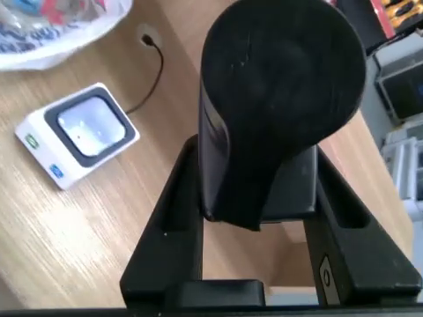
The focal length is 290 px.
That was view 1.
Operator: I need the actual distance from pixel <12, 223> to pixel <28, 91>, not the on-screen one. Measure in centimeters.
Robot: The vector from pixel <12, 223> to pixel <28, 91> has a length of 17.6 centimeters.
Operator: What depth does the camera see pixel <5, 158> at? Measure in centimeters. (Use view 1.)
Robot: The scene depth at pixel <5, 158> is 35.7 centimeters.
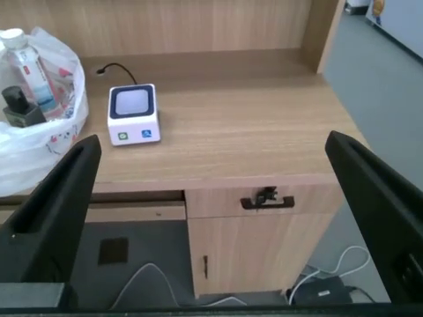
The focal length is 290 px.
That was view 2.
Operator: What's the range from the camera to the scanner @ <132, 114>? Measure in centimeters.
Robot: The camera is separated from the scanner @ <132, 114> by 53.6 centimeters.
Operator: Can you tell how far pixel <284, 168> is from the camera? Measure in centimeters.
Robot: The distance from the camera to pixel <284, 168> is 53.4 centimeters.
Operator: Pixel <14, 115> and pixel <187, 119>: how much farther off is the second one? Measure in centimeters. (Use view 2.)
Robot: Seen from the camera, pixel <187, 119> lies further off than pixel <14, 115> by about 16.3 centimeters.
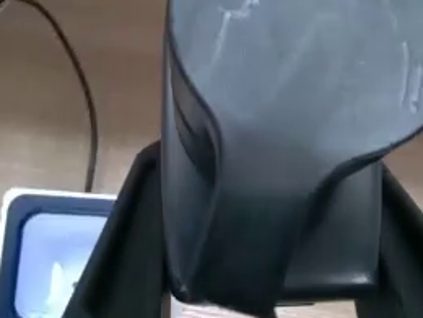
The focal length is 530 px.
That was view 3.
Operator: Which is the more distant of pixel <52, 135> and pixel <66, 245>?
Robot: Measured from the camera, the farther of pixel <52, 135> and pixel <66, 245> is pixel <52, 135>.
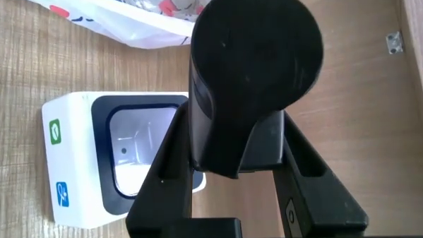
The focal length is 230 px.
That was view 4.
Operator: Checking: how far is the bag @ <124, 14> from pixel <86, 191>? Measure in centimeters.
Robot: Pixel <86, 191> lies at a distance from the bag @ <124, 14> of about 12.0 centimeters.
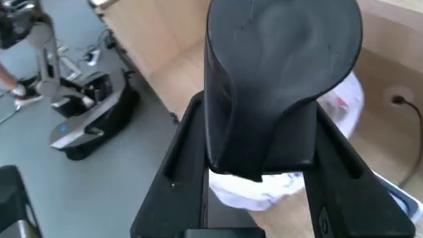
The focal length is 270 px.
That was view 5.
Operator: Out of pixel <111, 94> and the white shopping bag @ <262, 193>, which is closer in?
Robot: Between pixel <111, 94> and the white shopping bag @ <262, 193>, the one more in the foreground is the white shopping bag @ <262, 193>.
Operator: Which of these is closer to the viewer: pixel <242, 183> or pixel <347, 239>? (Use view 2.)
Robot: Of pixel <242, 183> and pixel <347, 239>, nearest the camera position is pixel <242, 183>.
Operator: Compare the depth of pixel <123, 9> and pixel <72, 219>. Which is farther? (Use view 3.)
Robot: Of pixel <123, 9> and pixel <72, 219>, the more remote from the camera is pixel <123, 9>.
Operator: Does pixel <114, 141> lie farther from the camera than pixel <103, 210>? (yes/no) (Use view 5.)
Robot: Yes
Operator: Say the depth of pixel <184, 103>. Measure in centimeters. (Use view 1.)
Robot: The distance between the camera and pixel <184, 103> comes out to 57.7 centimeters.
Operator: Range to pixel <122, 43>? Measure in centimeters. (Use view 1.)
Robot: Measured from the camera, pixel <122, 43> is 52.4 centimeters away.
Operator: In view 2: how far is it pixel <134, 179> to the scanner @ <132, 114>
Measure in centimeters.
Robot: As the crow flies, pixel <134, 179> to the scanner @ <132, 114> is 12.6 centimeters.
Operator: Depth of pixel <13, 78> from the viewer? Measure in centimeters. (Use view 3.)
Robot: The scene depth at pixel <13, 78> is 44.9 centimeters.
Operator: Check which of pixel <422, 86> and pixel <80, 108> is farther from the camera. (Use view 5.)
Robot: Of the two, pixel <422, 86> and pixel <80, 108>, the farther is pixel <80, 108>.
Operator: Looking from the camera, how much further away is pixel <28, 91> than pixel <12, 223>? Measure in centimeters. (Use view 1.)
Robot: Pixel <28, 91> is farther from the camera than pixel <12, 223> by 5.2 centimeters.
